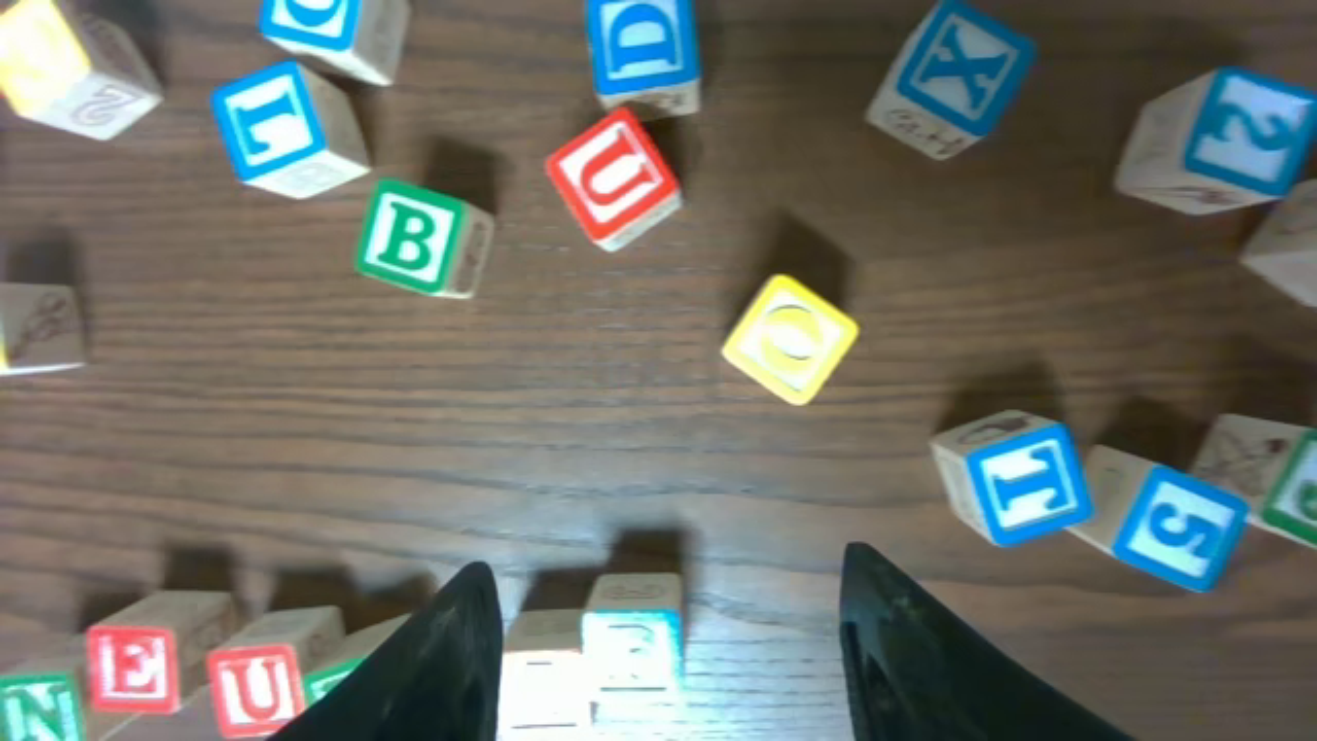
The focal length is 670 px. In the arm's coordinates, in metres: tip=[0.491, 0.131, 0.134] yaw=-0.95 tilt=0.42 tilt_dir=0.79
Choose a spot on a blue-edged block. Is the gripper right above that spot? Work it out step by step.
Blue-edged block: pixel (1246, 151)
Spot straight below the gripper: (683, 462)
Error right in the picture ≈ 0.157 m
Error up in the picture ≈ 0.094 m
Picture right, in the arm's axes = (cos(yaw), sin(yaw)) = (cos(-0.95), sin(-0.95)) = (0.582, -0.813)
Picture up, in the arm's axes = (-sin(yaw), cos(yaw)) = (0.813, 0.582)
Move = error right × picture right + error up × picture up = 0.157 × (0.582, -0.813) + 0.094 × (0.813, 0.582) = (0.168, -0.073) m
New position = tip + move = (0.491, 0.131) + (0.168, -0.073) = (0.659, 0.058) m
Distance to move = √(0.168² + (-0.073)²) = 0.183 m
Lined up (within 0.02 m)? 0.183 ≥ 0.02, so no
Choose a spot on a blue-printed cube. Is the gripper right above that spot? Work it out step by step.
Blue-printed cube: pixel (962, 64)
Spot straight below the gripper: (683, 462)
Error right in the picture ≈ 0.080 m
Error up in the picture ≈ 0.120 m
Picture right, in the arm's axes = (cos(yaw), sin(yaw)) = (cos(-0.95), sin(-0.95)) = (0.582, -0.813)
Picture up, in the arm's axes = (-sin(yaw), cos(yaw)) = (0.813, 0.582)
Move = error right × picture right + error up × picture up = 0.080 × (0.582, -0.813) + 0.120 × (0.813, 0.582) = (0.144, 0.005) m
New position = tip + move = (0.491, 0.131) + (0.144, 0.005) = (0.635, 0.136) m
Distance to move = √(0.144² + 0.005²) = 0.144 m
Lined up (within 0.02 m)? 0.144 ≥ 0.02, so no
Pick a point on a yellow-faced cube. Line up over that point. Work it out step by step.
Yellow-faced cube: pixel (793, 336)
Spot straight below the gripper: (683, 462)
Error right in the picture ≈ 0.033 m
Error up in the picture ≈ 0.043 m
Picture right, in the arm's axes = (cos(yaw), sin(yaw)) = (cos(-0.95), sin(-0.95)) = (0.582, -0.813)
Picture up, in the arm's axes = (-sin(yaw), cos(yaw)) = (0.813, 0.582)
Move = error right × picture right + error up × picture up = 0.033 × (0.582, -0.813) + 0.043 × (0.813, 0.582) = (0.054, -0.002) m
New position = tip + move = (0.491, 0.131) + (0.054, -0.002) = (0.545, 0.129) m
Distance to move = √(0.054² + (-0.002)²) = 0.054 m
Lined up to begin with (within 0.02 m)? 0.054 ≥ 0.02, so no
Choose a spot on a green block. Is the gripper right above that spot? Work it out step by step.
Green block: pixel (38, 696)
Spot straight below the gripper: (683, 462)
Error right in the picture ≈ -0.217 m
Error up in the picture ≈ -0.080 m
Picture right, in the arm's axes = (cos(yaw), sin(yaw)) = (cos(-0.95), sin(-0.95)) = (0.582, -0.813)
Picture up, in the arm's axes = (-sin(yaw), cos(yaw)) = (0.813, 0.582)
Move = error right × picture right + error up × picture up = -0.217 × (0.582, -0.813) + (-0.080) × (0.813, 0.582) = (-0.191, 0.130) m
New position = tip + move = (0.491, 0.131) + (-0.191, 0.130) = (0.300, 0.261) m
Distance to move = √((-0.191)² + 0.130²) = 0.231 m
Lined up (within 0.02 m)? 0.231 ≥ 0.02, so no
